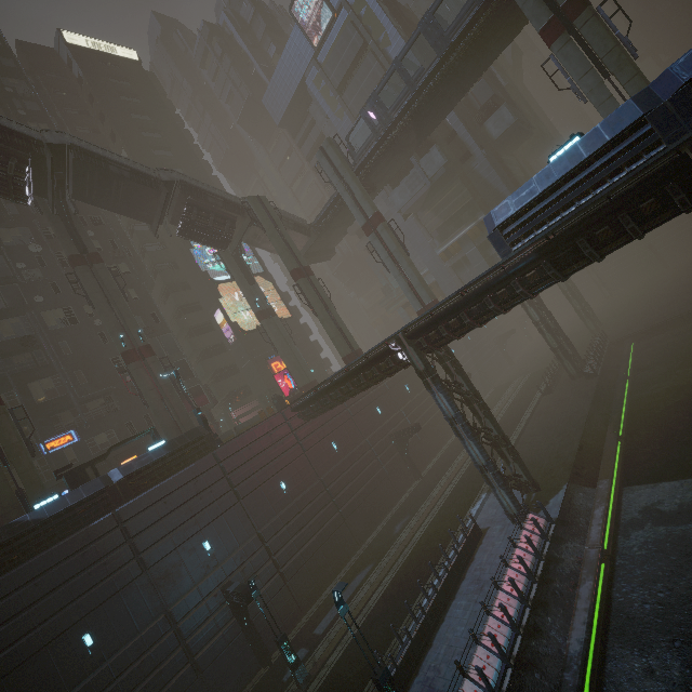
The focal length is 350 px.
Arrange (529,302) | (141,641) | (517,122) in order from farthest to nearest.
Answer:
(517,122) → (529,302) → (141,641)

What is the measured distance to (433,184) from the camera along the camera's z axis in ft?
120

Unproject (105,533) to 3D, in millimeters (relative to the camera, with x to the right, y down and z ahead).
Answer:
(-12711, 9912, 18281)

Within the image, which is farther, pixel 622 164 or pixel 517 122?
pixel 517 122

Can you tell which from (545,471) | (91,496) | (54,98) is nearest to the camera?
(91,496)

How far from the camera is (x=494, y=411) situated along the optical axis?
37969 mm

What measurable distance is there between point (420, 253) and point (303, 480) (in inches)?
1203

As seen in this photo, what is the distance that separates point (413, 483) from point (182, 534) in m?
19.9

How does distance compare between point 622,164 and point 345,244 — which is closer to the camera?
point 622,164

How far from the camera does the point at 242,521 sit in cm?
2252

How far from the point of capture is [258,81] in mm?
66438

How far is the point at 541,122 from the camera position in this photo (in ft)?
154

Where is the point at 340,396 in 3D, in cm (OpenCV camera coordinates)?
(-41, 344, 2369)

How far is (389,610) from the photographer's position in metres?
18.0

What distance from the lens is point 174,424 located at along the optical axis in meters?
26.5

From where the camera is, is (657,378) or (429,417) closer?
(657,378)

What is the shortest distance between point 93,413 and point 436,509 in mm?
29788

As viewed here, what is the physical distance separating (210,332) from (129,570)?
27.3 metres

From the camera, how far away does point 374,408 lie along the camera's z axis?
110 feet

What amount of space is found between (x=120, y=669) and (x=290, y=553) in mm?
9815

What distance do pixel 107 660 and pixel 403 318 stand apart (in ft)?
147

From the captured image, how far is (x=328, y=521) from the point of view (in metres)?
25.9

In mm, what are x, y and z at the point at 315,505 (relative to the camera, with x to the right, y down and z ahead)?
(-2282, 11812, 25625)
